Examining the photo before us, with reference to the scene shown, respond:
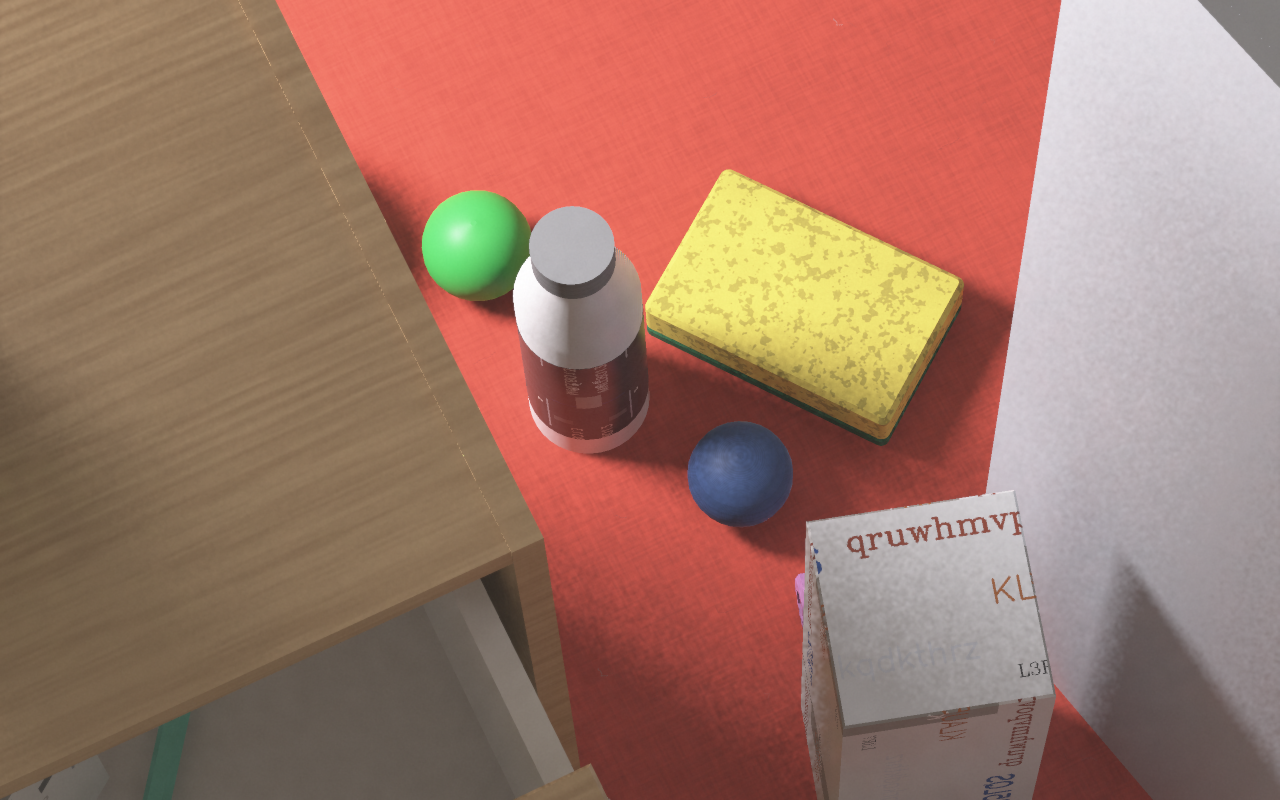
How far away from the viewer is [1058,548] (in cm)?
132.7

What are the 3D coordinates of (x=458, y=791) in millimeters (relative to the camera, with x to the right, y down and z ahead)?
(-50, 109, 1076)

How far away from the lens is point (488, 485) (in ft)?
3.06

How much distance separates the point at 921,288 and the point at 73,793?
0.52 meters

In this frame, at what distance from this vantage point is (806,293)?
4.841ft

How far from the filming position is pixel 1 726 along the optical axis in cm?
91.5

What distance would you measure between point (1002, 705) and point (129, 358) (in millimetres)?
384

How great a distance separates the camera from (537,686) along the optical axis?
1.03 m

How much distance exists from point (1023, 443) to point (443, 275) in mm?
286

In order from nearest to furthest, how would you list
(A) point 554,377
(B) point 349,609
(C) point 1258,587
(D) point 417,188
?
(B) point 349,609, (C) point 1258,587, (A) point 554,377, (D) point 417,188

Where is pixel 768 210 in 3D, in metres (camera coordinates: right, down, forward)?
(0.049, -0.073, 1.489)

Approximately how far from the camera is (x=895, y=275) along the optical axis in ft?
4.85

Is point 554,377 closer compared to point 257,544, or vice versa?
point 257,544

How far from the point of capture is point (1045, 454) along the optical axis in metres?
1.27

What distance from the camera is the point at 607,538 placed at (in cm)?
146.8

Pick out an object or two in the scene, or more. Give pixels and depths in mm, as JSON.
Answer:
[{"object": "box", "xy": [924, 654], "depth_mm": 1233}, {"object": "ball", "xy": [740, 474], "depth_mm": 1435}]

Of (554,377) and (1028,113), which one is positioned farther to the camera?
(1028,113)

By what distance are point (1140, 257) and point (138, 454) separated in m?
0.30
